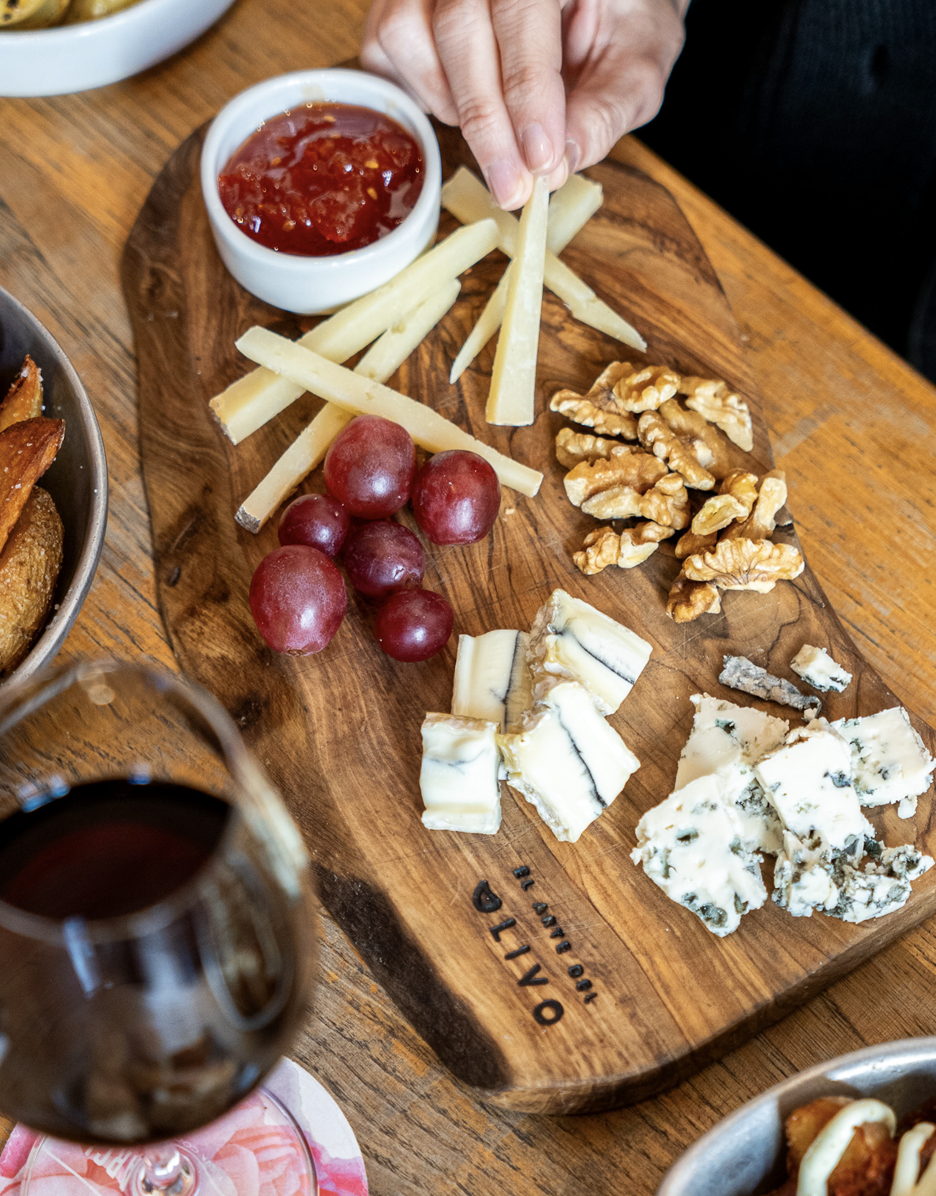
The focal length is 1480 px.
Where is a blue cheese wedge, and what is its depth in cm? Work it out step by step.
Position in the image: (701, 855)
Edge pixels: (667, 798), (739, 922)
Apparent span = sqrt((739 - 667)**2 + (922 - 798)**2) = 143 px
Actual span ~ 3.7 cm
Depth = focal length * actual span / apparent span = 1480 * 3.7 / 143 = 38.3 cm
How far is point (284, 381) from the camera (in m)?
0.439
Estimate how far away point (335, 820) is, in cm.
39.1
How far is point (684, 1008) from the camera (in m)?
0.373
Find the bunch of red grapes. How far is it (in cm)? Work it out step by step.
Position in the image: (372, 542)
Edge pixels: (274, 649), (458, 451)
Apparent span = sqrt((458 - 274)**2 + (649 - 451)**2) = 270 px
Actual span ~ 7.5 cm
Depth = focal length * actual span / apparent span = 1480 * 7.5 / 270 = 41.1 cm
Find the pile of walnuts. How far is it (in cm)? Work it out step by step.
Position in the image: (670, 481)
Edge pixels: (593, 385), (761, 591)
Apparent span = sqrt((761 - 593)**2 + (591 - 385)**2) = 266 px
Actual span ~ 7.7 cm
Depth = focal length * actual span / apparent span = 1480 * 7.7 / 266 = 42.8 cm
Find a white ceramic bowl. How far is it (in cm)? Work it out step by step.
Position in the image: (341, 268)
Edge pixels: (312, 314), (319, 72)
Apparent span = sqrt((319 - 312)**2 + (314 - 72)**2) = 242 px
Actual span ~ 7.2 cm
Depth = focal length * actual span / apparent span = 1480 * 7.2 / 242 = 44.0 cm
